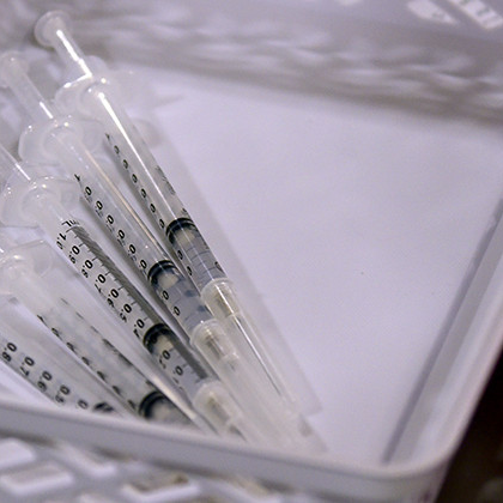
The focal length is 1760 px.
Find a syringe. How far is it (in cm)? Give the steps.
Pixel: (153, 191)
Opposite edges: (46, 14), (294, 406)
Size in pixels = √((294 − 46)² + (406 − 14)²) = 464 px
True size ≈ 13.7 cm
Distance from the camera = focal length × true size ÷ size in pixels = 1760 × 13.7 ÷ 464 = 52.0 cm
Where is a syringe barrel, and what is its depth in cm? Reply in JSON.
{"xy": [17, 350], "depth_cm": 47.6}
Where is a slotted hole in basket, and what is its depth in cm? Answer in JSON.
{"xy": [36, 479], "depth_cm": 45.1}
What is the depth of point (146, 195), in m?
0.520
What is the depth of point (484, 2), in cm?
54.5
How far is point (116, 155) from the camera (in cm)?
53.4
